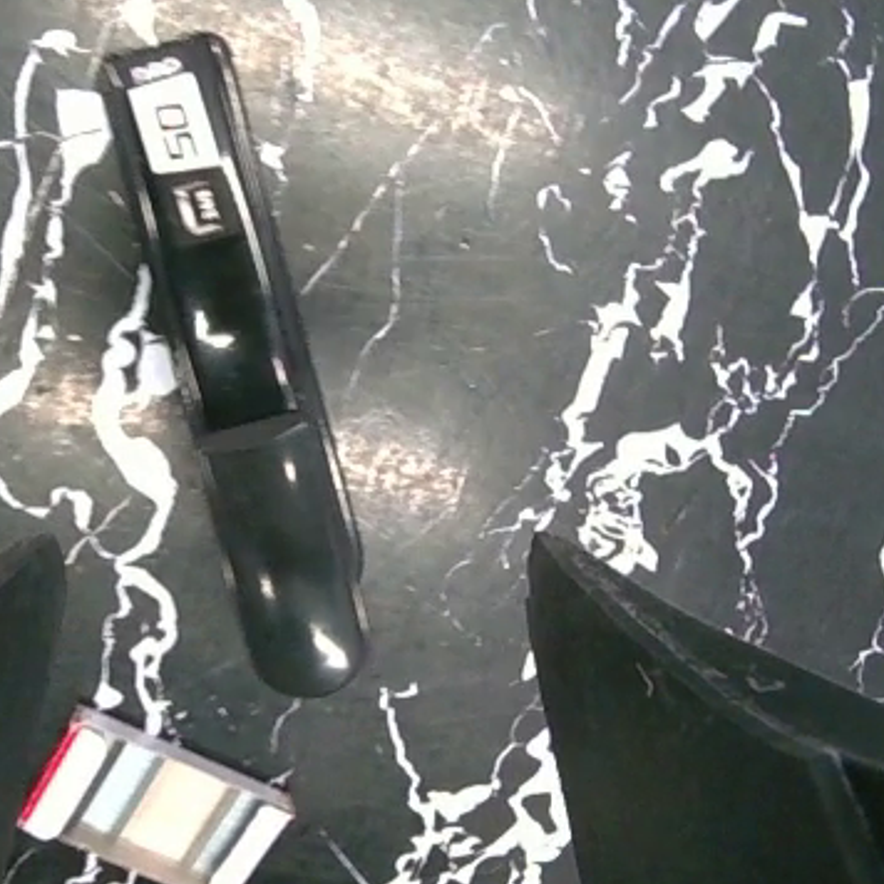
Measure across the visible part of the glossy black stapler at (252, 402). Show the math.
True size ≈ 14.3 cm
Edges: (158, 48), (329, 691)
Size in pixels = √((329 − 158)² + (691 − 48)²) = 665 px
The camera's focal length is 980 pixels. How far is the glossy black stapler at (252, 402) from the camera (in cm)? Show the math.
Distance = focal length × true size / size in pixels = 980 × 14.3 / 665 = 21.1 cm
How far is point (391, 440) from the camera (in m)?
0.26
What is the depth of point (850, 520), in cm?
28.3
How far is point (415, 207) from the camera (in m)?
0.25
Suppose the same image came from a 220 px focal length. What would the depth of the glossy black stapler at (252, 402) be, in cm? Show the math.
Distance = focal length × true size / size in pixels = 220 × 14.3 / 665 = 4.7 cm
